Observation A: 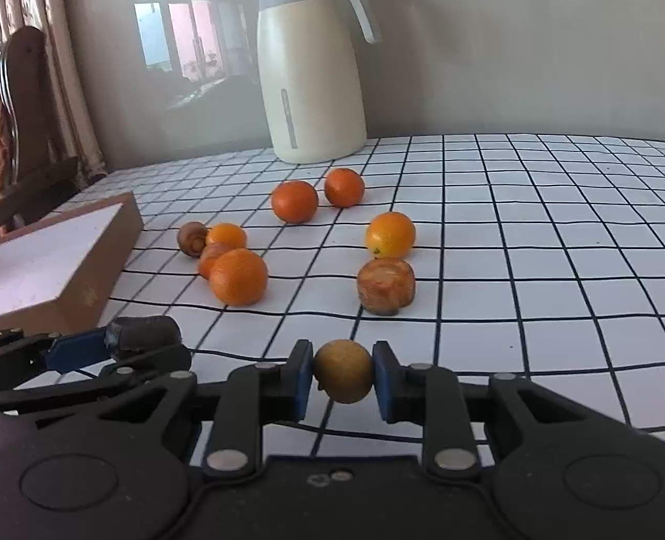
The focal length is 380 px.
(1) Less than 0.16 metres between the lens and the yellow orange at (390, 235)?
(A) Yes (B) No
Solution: B
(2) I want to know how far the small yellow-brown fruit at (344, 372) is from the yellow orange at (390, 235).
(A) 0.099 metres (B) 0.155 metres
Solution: B
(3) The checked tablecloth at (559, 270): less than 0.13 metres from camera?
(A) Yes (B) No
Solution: B
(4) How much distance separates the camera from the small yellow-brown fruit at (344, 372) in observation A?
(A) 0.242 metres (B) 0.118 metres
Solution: B
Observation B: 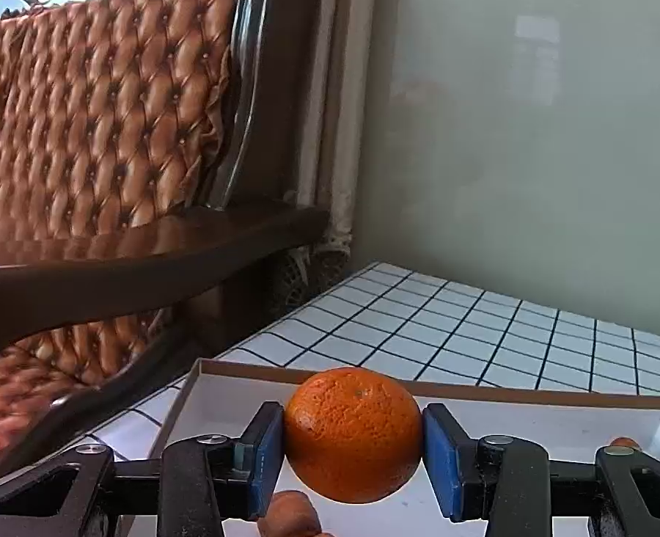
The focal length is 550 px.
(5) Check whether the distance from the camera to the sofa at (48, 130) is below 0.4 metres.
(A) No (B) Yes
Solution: A
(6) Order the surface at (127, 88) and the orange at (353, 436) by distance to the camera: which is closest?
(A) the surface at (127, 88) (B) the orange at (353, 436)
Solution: B
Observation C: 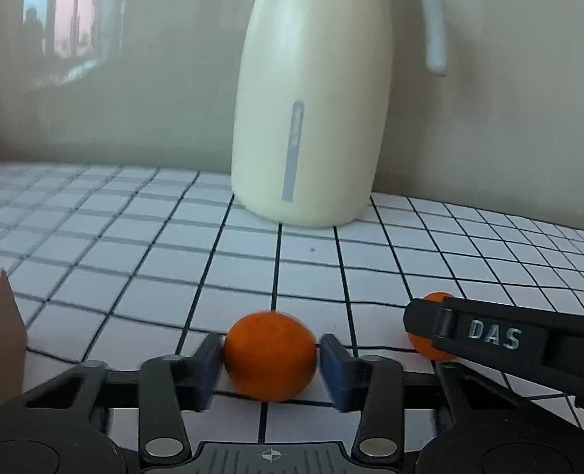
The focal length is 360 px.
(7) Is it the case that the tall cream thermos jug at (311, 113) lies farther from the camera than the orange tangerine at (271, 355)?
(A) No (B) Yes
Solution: B
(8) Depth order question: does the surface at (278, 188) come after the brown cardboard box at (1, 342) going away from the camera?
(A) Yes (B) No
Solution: A
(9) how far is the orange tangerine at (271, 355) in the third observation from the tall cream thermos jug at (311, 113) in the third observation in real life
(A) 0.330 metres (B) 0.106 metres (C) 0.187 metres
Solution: C
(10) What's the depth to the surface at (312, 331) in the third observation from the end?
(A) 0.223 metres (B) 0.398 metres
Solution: A
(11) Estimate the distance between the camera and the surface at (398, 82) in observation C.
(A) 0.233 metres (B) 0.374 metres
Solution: B
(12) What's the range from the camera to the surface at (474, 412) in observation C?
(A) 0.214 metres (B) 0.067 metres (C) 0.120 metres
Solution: B
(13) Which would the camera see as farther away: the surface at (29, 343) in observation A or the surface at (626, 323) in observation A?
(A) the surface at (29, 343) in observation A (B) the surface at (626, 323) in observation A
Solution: B
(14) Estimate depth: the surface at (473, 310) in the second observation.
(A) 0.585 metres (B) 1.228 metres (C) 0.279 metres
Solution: A
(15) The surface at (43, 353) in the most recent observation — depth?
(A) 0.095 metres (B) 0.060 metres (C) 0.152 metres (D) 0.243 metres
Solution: C
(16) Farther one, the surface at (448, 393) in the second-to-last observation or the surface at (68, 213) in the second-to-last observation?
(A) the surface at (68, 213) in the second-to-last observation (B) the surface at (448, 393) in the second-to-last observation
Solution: A
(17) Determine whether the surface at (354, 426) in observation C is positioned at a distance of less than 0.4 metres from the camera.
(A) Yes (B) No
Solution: A
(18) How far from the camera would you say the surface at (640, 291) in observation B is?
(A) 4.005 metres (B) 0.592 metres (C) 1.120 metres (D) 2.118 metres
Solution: B
